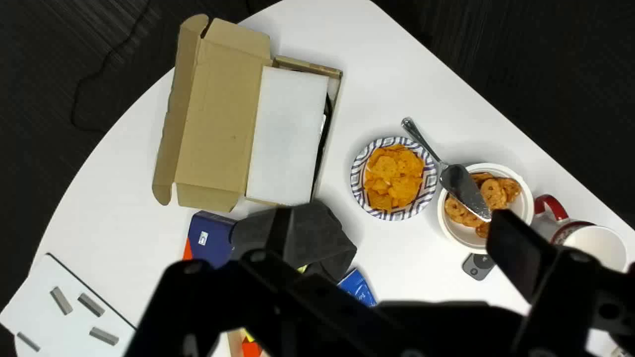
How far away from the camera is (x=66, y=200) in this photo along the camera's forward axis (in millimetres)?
728

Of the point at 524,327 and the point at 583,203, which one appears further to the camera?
the point at 583,203

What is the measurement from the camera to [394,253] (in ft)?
2.23

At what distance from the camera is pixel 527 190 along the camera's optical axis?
60.6 cm

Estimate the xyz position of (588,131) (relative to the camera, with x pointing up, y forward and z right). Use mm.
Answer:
(184, 1369, 1009)

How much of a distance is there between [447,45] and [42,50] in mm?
1581

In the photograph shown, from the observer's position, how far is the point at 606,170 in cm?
138.1

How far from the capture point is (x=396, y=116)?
2.145 feet

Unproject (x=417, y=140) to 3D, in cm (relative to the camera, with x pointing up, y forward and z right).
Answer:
(7.2, 65.0, 17.5)

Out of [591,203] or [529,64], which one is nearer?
[591,203]

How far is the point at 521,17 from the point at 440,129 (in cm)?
101.4

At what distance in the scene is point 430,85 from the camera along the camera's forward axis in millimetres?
643

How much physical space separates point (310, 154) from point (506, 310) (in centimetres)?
55.3

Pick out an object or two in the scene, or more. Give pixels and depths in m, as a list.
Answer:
- dark cloth (297, 238): 0.640 m
- open cardboard box (221, 119): 0.623 m
- white bowl (445, 217): 0.632 m
- metal spatula (461, 186): 0.592 m

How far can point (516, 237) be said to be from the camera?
0.14 meters

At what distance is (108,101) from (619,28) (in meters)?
1.95

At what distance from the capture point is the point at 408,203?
2.154 ft

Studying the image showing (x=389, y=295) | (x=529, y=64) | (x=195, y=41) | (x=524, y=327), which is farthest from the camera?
(x=529, y=64)
